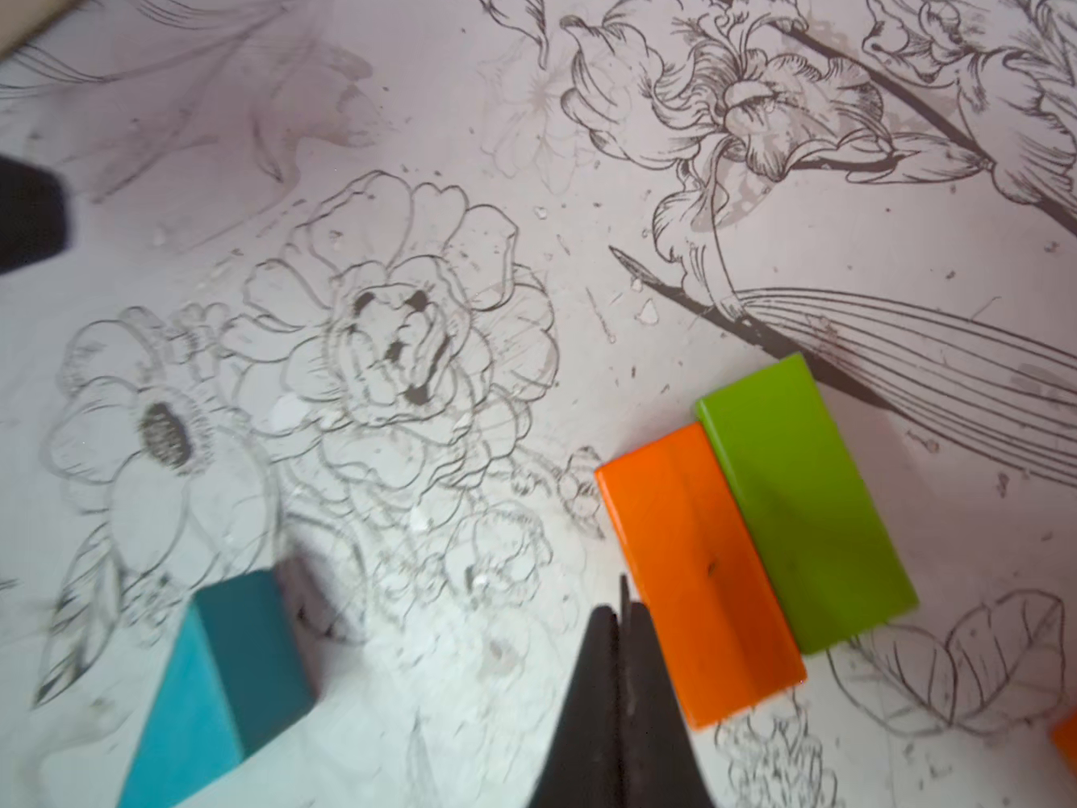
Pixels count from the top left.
**Question:** Compared with the right side of the image, does the left side show less or more of the orange brick @ (724, 638)?
**Answer:** less

**Question:** Turned upside down by a half turn, would the image show the orange brick @ (724, 638) in its left half?
**Answer:** yes

